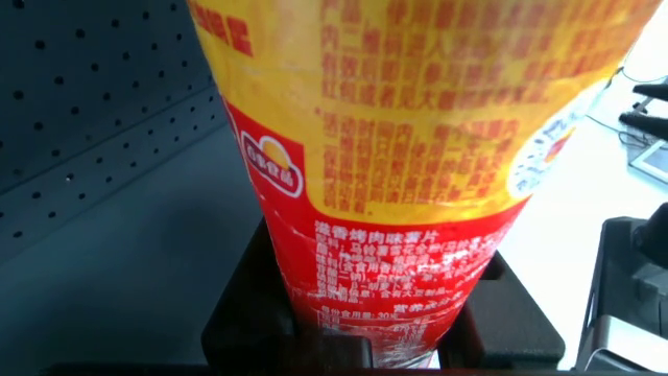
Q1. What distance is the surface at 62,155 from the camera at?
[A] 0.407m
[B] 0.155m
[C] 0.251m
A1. [C] 0.251m

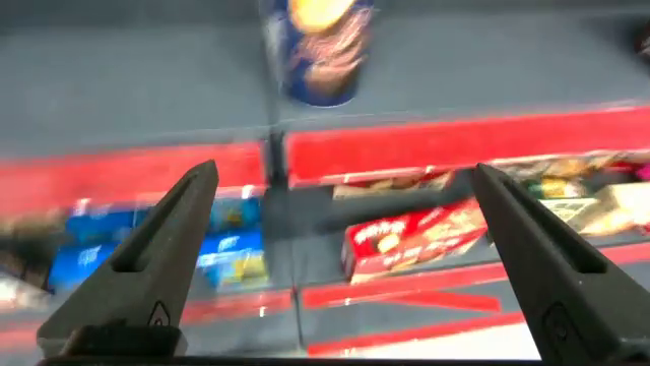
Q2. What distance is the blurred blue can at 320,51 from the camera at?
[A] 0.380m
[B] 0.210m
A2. [B] 0.210m

